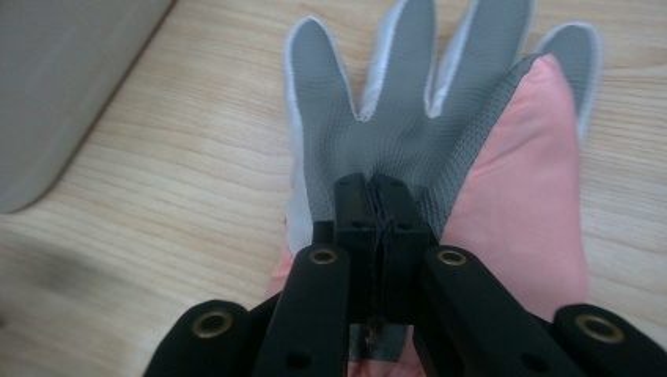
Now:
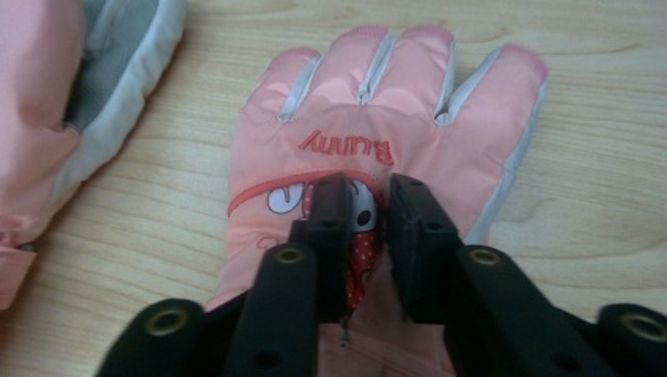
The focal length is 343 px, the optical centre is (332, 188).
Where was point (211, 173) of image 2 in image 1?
[639, 285]
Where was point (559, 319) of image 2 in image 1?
on the gripper
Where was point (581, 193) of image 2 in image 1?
out of view
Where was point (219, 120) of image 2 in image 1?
[625, 212]
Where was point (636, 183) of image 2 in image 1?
out of view
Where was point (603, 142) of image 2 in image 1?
out of view
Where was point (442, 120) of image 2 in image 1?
moved
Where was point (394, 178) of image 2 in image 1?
moved
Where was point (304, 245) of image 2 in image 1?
on the gripper
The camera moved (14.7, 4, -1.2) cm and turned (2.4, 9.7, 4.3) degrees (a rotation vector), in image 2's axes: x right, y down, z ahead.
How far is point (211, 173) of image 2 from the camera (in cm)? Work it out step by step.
In image 1: (639, 285)
Lens distortion: small
Corrected for the turn = (639, 285) rotated by (-2.4, -9.7, -4.3) degrees = (556, 269)
Disparity in x = 556 - 211 = 345 px
Pixels from centre = 556 - 332 = 224 px
Depth = (focal length * move right - pixels from centre * move ahead) / disparity = (343 * 14.7 - 224 * (-1.2)) / 345 = (5042.1 - (-268.8)) / 345 = 5310.9 / 345 = 15.4 cm
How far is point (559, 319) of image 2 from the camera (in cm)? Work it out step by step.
In image 1: it moves with the camera, so can't triangulate
Depth ~ 5.2 cm
